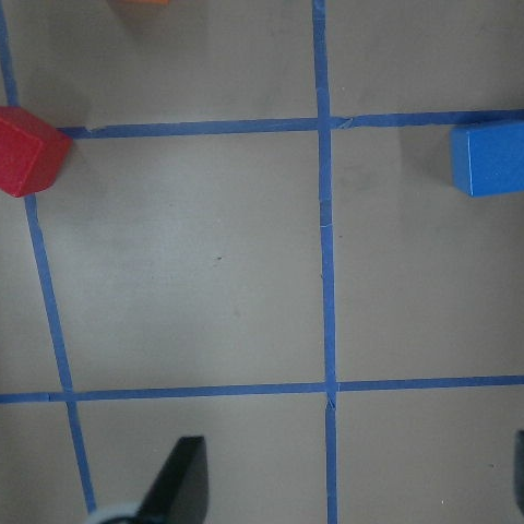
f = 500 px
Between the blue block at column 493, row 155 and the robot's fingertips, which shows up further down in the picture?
The robot's fingertips are further down in the picture.
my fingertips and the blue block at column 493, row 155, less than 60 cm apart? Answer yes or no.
yes
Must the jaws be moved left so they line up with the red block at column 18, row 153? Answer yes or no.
yes
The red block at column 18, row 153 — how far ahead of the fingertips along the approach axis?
Roughly 21.7 cm ahead of the tips.
